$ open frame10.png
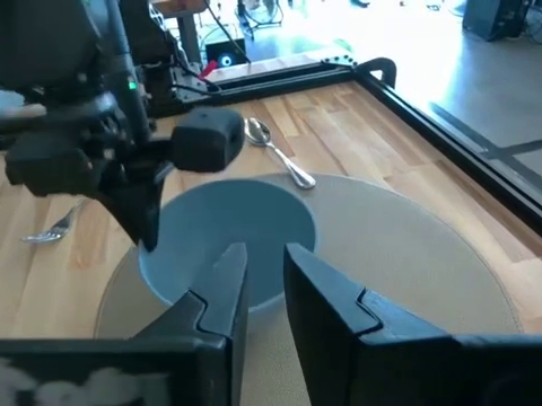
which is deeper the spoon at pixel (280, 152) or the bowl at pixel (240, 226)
Of the spoon at pixel (280, 152) and the bowl at pixel (240, 226), the one farther from the camera is the spoon.
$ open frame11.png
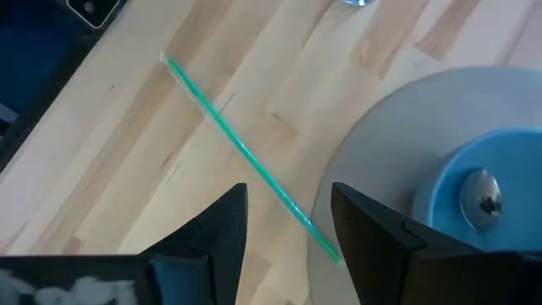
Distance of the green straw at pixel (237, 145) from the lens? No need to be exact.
The depth of the green straw at pixel (237, 145) is 269 millimeters.
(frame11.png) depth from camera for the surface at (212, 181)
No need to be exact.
From the lens, the surface at (212, 181) is about 266 millimeters away.
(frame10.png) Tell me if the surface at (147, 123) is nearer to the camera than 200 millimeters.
no
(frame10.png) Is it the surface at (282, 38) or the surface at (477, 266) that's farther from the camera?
Out of the surface at (282, 38) and the surface at (477, 266), the one further from the camera is the surface at (282, 38).
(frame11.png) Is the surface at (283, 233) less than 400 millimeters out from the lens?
yes
